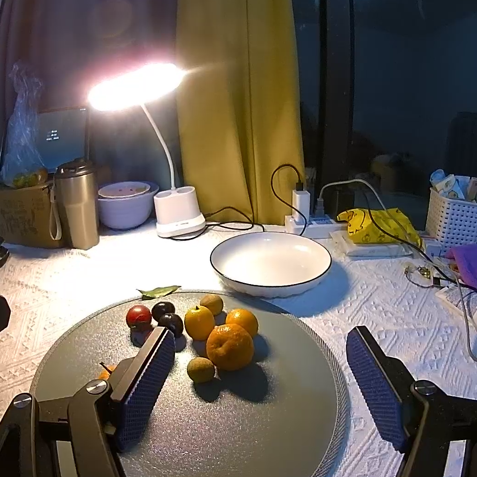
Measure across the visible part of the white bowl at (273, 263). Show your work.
Physical size ≈ 17.3 cm
Opposite edges: (211, 264), (330, 264)
Size in pixels = 330 − 211 = 119 px
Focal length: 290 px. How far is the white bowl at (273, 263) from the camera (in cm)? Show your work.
Depth = focal length × physical size / size in pixels = 290 × 17.3 / 119 = 42.2 cm
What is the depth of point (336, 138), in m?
0.565
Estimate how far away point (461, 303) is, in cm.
30.9
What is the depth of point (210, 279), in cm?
41.3
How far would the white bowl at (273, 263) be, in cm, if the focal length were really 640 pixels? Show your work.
Depth = focal length × physical size / size in pixels = 640 × 17.3 / 119 = 93.0 cm
